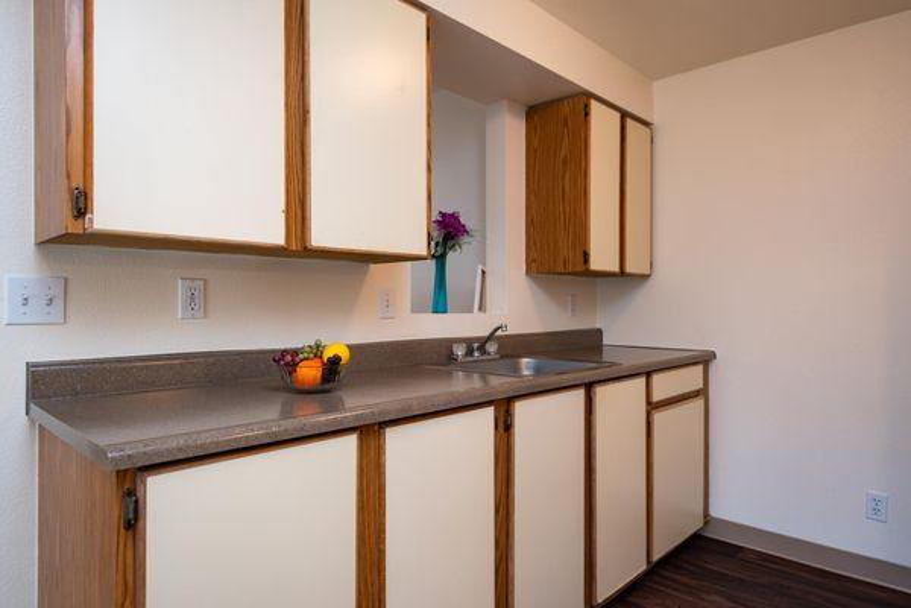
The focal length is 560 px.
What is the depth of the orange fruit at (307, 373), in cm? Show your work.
Edge pixels: (292, 373), (322, 373)
Physical span ≈ 7.8 cm
Apparent span = 322 - 292 = 30 px
Depth = focal length * physical span / apparent span = 560 * 7.8 / 30 = 145.6 cm
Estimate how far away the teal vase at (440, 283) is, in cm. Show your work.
Edge pixels: (439, 254), (439, 313)
Physical span ≈ 25.3 cm
Apparent span = 313 - 254 = 59 px
Depth = focal length * physical span / apparent span = 560 * 25.3 / 59 = 240.1 cm
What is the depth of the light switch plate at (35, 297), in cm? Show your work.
Edge pixels: (4, 300), (66, 300)
Physical span ≈ 14.5 cm
Apparent span = 66 - 4 = 62 px
Depth = focal length * physical span / apparent span = 560 * 14.5 / 62 = 131.0 cm
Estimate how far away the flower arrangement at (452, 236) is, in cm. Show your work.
Edge pixels: (446, 210), (446, 255)
Physical span ≈ 19.8 cm
Apparent span = 255 - 210 = 45 px
Depth = focal length * physical span / apparent span = 560 * 19.8 / 45 = 246.4 cm
